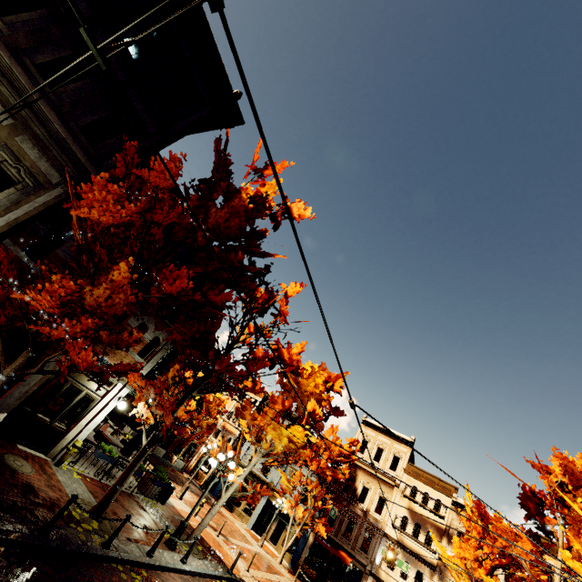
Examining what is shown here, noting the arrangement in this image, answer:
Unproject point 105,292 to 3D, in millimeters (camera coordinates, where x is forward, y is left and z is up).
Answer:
(6336, 4029, -30)

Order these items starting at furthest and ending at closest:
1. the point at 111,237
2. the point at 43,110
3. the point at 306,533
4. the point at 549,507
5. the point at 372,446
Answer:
the point at 372,446 > the point at 306,533 > the point at 549,507 > the point at 43,110 > the point at 111,237

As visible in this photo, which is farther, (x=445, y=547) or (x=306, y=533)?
(x=306, y=533)

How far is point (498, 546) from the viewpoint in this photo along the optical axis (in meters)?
10.3

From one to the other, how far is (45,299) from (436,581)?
30.9 metres

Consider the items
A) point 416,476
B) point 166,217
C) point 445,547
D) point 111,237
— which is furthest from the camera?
point 416,476

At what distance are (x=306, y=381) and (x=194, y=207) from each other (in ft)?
31.9

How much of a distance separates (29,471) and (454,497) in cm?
2881

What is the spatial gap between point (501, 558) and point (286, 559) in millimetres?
16352

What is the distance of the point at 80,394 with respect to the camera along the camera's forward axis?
11.0 m

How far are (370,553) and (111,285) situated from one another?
97.7 feet

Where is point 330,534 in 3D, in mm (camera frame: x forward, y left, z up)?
(25250, -3432, -21107)

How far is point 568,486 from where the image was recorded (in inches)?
439

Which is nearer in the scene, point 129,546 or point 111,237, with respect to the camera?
point 111,237

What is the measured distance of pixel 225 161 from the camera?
8172 mm

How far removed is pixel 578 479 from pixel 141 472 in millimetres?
15633

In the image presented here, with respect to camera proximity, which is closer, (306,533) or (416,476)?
(306,533)

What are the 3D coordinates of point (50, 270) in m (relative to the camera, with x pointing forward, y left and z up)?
(9.41, 7.77, 0.66)

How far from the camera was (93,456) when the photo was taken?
14.1m

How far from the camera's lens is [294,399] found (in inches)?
558

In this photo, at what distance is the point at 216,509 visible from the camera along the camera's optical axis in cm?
1295

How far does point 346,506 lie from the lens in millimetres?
26438

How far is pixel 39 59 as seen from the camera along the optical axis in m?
8.07
